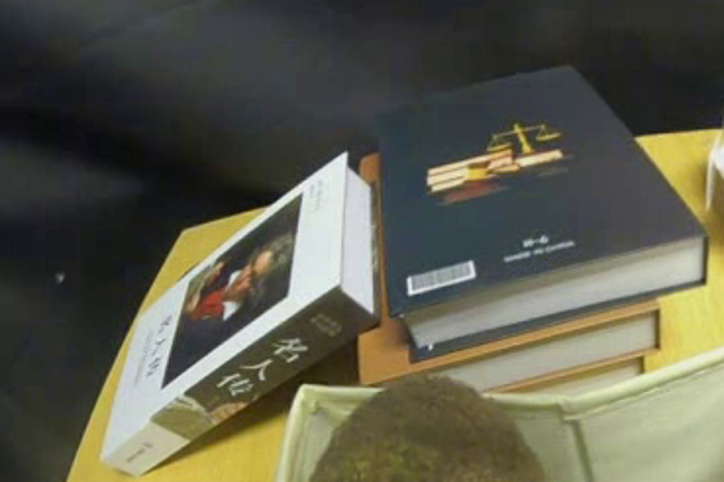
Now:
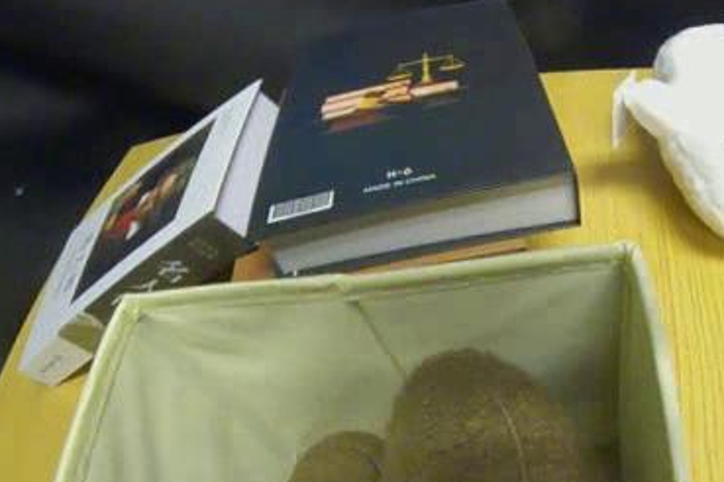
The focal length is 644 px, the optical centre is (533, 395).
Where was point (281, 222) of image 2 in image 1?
[422, 294]
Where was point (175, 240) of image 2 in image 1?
[295, 317]
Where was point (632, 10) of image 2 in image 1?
[673, 72]
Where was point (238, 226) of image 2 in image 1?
[364, 300]
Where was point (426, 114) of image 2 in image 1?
[541, 183]
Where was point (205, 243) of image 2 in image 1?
[328, 320]
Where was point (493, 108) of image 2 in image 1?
[605, 175]
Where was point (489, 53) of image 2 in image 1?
[580, 122]
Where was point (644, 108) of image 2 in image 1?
out of view
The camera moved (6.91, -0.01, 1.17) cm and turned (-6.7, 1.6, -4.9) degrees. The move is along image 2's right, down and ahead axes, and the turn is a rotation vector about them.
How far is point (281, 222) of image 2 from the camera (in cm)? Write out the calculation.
In image 1: (422, 294)
Lens distortion: too large to triangulate
Estimated depth ≈ 30.3 cm
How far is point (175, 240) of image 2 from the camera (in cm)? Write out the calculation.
In image 1: (295, 317)
Lens distortion: too large to triangulate
Estimated depth ≈ 32.8 cm
